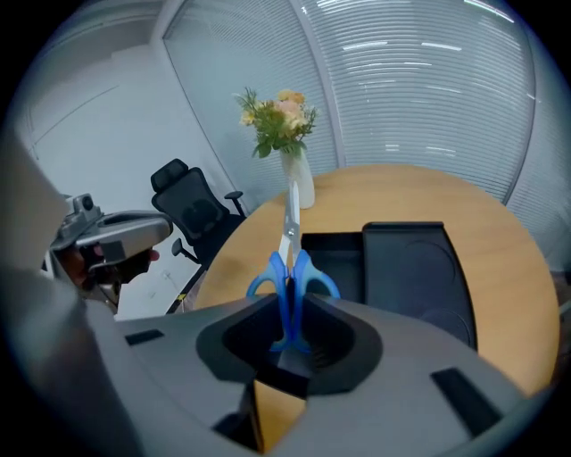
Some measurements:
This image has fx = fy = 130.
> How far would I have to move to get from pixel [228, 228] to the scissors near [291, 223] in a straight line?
42.6in
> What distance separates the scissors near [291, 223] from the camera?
5.0in
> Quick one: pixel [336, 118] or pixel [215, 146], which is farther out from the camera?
pixel [215, 146]
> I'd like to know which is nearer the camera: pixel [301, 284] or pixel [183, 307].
pixel [301, 284]
